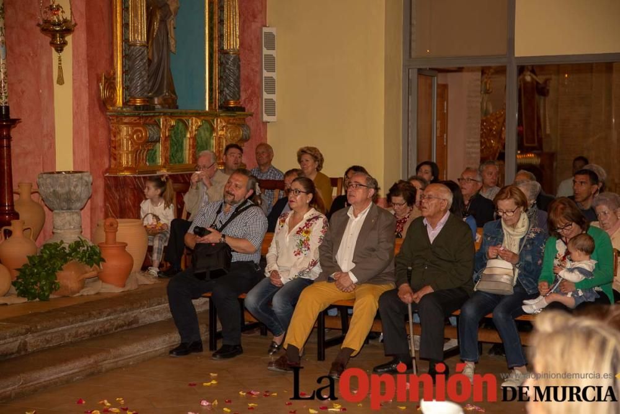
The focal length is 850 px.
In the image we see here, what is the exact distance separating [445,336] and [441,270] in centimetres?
65

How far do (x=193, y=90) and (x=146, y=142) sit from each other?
1.26m

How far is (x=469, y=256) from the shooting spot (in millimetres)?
5656

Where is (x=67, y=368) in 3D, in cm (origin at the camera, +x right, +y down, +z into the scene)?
(-156, 104, 549)

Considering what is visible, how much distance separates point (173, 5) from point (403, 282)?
4422 mm

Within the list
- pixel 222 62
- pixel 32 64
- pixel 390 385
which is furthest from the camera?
pixel 222 62

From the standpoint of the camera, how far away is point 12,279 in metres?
6.78

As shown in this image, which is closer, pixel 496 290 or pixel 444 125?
pixel 496 290

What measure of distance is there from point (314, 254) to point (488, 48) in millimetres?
4426

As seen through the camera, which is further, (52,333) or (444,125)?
(444,125)

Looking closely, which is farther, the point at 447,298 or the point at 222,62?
the point at 222,62

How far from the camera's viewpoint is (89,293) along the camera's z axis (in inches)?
266

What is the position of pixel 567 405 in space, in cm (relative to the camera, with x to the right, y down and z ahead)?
(48, 37, 159)

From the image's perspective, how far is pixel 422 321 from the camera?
549 cm

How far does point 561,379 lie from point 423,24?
853 cm

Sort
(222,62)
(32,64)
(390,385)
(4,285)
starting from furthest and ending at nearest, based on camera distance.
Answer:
(222,62) > (32,64) > (4,285) > (390,385)

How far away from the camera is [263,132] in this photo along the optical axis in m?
10.1

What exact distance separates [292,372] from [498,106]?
5.44 m

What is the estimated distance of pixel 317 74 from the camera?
9.80 meters

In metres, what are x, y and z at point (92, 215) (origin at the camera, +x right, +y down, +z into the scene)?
(-2.00, 0.07, 7.82)

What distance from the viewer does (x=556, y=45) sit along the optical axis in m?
9.09

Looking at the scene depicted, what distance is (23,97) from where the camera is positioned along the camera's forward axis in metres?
7.92

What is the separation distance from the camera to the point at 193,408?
496cm
